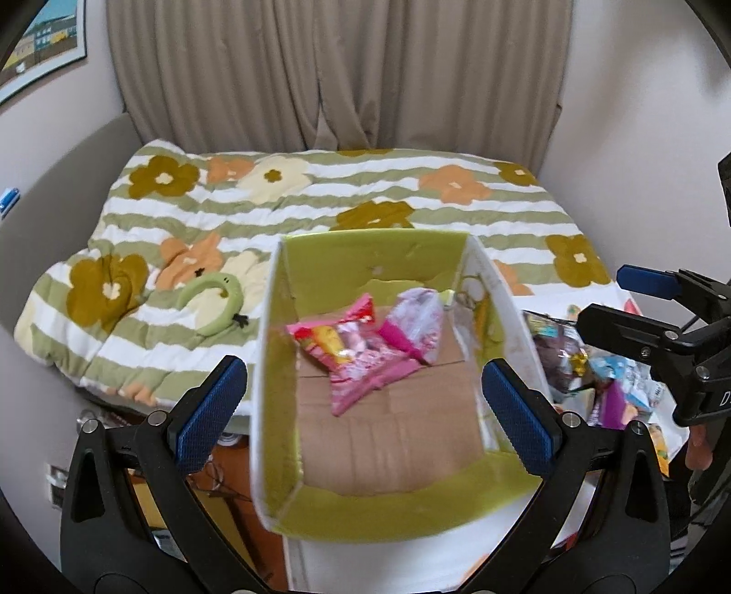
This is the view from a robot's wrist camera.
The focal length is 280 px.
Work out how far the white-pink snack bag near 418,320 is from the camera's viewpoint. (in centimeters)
Approx. 35.2 centimetres
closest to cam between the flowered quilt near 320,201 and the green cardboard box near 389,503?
The green cardboard box
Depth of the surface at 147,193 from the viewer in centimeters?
Approx. 79.3 centimetres
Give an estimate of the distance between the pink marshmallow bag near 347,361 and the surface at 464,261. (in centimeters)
Approx. 21.3 centimetres
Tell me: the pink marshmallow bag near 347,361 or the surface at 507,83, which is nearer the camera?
The pink marshmallow bag near 347,361
